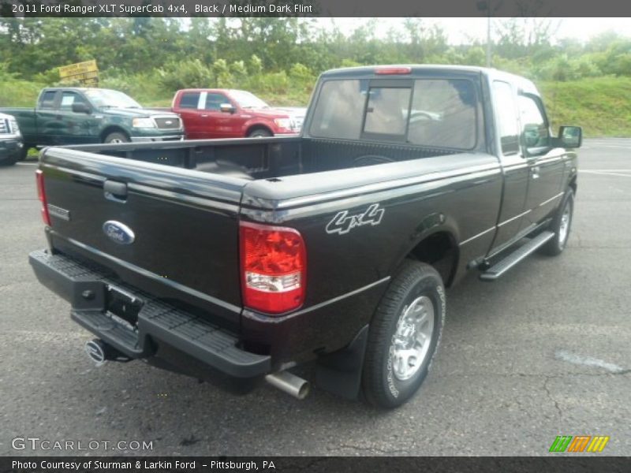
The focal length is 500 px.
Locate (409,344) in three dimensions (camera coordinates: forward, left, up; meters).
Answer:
(3.01, -0.56, -0.65)

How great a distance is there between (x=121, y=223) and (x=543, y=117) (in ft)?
13.9

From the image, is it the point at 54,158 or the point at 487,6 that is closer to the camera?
the point at 54,158

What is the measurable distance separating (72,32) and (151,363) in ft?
124

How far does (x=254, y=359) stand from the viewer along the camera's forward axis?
6.83 ft

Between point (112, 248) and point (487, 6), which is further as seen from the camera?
point (487, 6)

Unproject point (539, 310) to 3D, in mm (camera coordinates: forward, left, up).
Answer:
(4320, -1923, -639)

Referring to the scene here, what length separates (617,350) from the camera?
143 inches

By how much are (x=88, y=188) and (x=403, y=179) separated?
66.3 inches

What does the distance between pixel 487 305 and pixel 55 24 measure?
37.3m

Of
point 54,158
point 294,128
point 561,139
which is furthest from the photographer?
point 294,128

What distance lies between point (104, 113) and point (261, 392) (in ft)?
35.0

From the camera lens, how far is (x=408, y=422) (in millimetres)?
2793

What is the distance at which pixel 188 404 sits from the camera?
9.48 feet

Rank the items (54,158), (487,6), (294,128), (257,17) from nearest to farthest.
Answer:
(54,158), (294,128), (487,6), (257,17)

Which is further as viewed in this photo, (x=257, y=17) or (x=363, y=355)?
(x=257, y=17)

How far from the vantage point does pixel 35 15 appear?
1326 inches

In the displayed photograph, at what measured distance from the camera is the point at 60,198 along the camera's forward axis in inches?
119

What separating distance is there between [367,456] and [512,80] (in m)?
3.32

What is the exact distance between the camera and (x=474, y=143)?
3.71m

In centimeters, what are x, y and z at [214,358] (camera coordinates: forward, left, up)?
(209, 42, -50)

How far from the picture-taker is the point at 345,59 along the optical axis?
35812mm

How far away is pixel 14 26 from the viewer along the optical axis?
3412 centimetres
